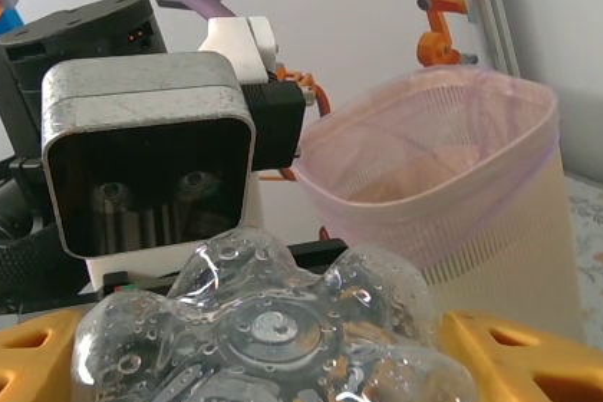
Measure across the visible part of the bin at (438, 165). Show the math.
Real size ≈ 24.9 cm
Edges: (323, 223), (567, 198)
Size in pixels = sqrt((567 - 323)^2 + (223 - 198)^2) = 245 px
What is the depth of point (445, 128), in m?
0.715
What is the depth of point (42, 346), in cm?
7.9
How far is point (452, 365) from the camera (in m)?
0.072
